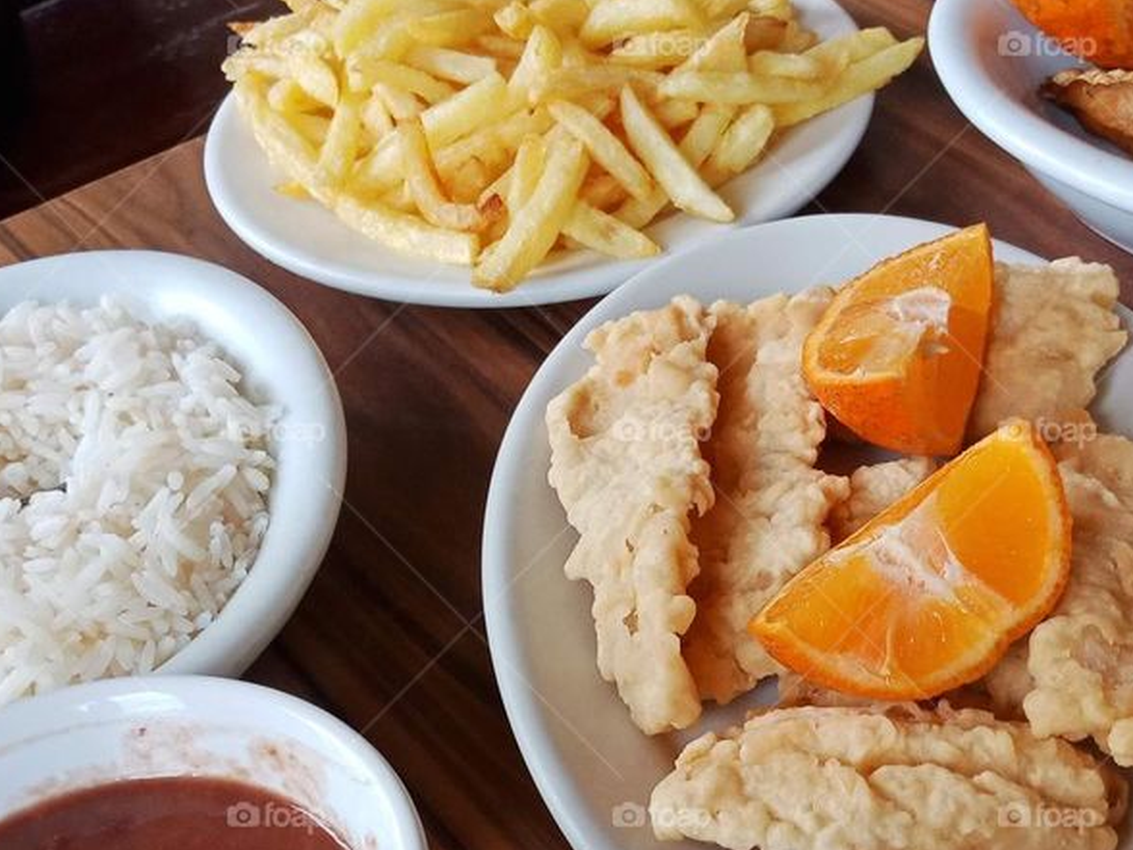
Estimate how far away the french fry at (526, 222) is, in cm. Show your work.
Opposite edges: (579, 142), (491, 291)
True span ≈ 5.6 cm
Apparent span = √((579 - 491)² + (291 - 142)²) = 173 px
Focal length ≈ 1910 px
Depth = focal length × true span / apparent span = 1910 × 5.6 / 173 = 61.8 cm
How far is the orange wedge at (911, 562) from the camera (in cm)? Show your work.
Opposite edges: (775, 665), (1054, 458)
True span ≈ 8.6 cm
Apparent span = √((1054 - 775)² + (665 - 458)²) = 347 px
Depth = focal length × true span / apparent span = 1910 × 8.6 / 347 = 47.3 cm
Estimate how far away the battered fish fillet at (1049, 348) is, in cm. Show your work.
Opposite edges: (1047, 263), (1047, 433)
True span ≈ 4.8 cm
Apparent span = 433 - 263 = 170 px
Depth = focal length × true span / apparent span = 1910 × 4.8 / 170 = 53.9 cm
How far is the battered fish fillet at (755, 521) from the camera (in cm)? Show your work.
Opposite edges: (784, 298), (750, 692)
True span ≈ 11.0 cm
Apparent span = √((784 - 750)² + (692 - 298)²) = 395 px
Depth = focal length × true span / apparent span = 1910 × 11.0 / 395 = 53.2 cm
